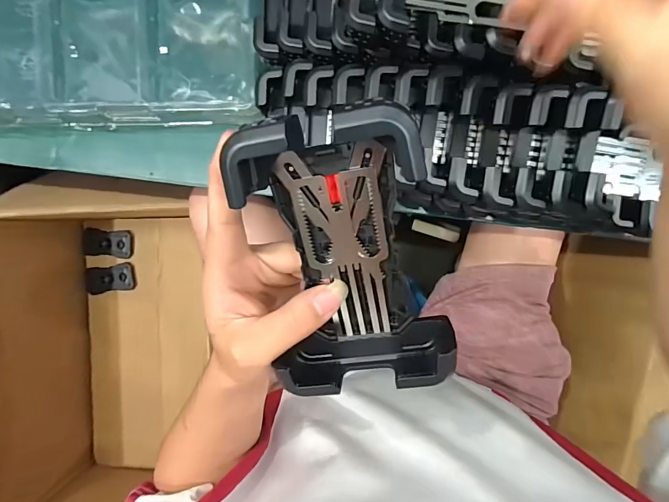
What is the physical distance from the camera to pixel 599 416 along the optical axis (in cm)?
58.6

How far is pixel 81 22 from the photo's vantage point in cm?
40.2

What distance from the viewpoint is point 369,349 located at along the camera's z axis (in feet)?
0.740

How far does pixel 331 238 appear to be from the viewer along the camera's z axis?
0.199 meters

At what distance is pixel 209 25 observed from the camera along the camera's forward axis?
396 millimetres

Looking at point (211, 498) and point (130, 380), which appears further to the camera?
point (130, 380)

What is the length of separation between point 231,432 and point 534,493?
230 millimetres

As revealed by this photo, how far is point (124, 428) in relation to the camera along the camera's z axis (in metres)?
0.915

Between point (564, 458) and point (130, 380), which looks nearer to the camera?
point (564, 458)

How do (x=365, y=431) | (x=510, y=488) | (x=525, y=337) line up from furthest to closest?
1. (x=525, y=337)
2. (x=365, y=431)
3. (x=510, y=488)

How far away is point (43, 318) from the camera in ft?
2.551

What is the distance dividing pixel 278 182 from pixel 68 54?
0.359 metres

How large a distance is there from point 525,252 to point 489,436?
0.798ft

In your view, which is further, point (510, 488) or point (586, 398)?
point (586, 398)

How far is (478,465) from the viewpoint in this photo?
289mm

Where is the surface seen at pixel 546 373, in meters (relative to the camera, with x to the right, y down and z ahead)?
(0.278, 0.160, 0.493)

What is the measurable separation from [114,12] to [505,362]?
2.014 ft

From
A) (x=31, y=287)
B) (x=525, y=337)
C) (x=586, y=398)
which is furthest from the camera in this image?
(x=31, y=287)

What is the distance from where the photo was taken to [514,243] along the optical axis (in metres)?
0.474

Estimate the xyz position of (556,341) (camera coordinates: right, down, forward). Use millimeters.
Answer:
(298, 121, 505)

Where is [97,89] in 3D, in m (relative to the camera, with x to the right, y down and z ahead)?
(-0.256, -0.176, 0.424)

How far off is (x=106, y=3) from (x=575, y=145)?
482 mm

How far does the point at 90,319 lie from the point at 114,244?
18.4cm
